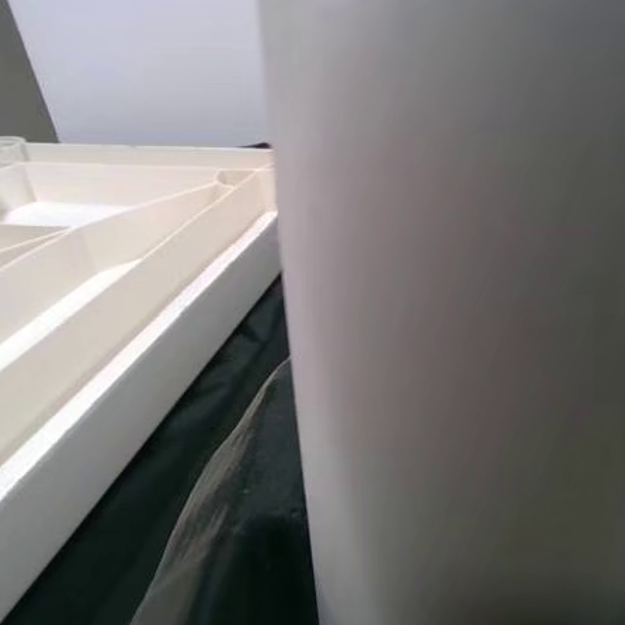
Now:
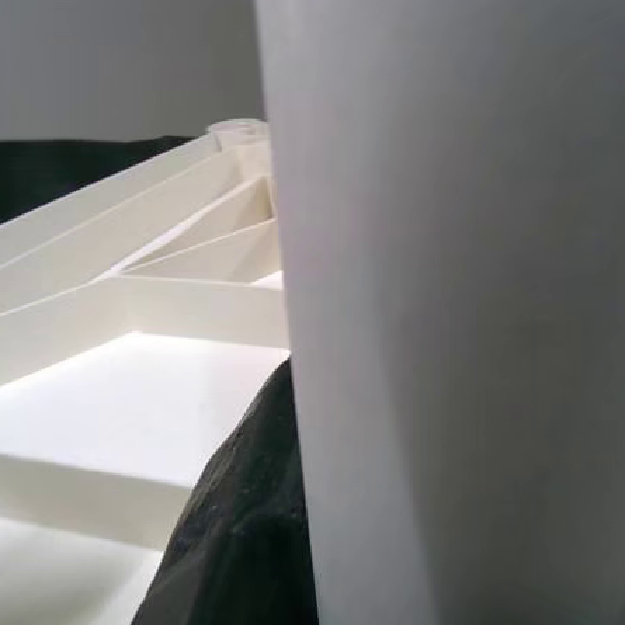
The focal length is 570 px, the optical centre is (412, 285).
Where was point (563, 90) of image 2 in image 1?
out of view
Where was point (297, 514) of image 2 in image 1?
on the gripper
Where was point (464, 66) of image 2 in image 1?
out of view
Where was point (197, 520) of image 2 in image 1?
on the gripper
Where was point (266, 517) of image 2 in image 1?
on the gripper
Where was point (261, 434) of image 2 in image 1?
on the gripper
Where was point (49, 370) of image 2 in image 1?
out of view
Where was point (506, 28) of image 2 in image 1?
out of view
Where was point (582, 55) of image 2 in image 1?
out of view
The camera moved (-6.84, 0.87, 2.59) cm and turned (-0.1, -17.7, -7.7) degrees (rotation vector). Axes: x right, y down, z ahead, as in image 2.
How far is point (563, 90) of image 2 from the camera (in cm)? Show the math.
Same point in image 1: out of view, so can't triangulate
Depth by eye ≈ 4.2 cm
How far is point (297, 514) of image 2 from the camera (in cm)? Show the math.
Same point in image 1: it moves with the camera, so can't triangulate
Depth by eye ≈ 5.8 cm
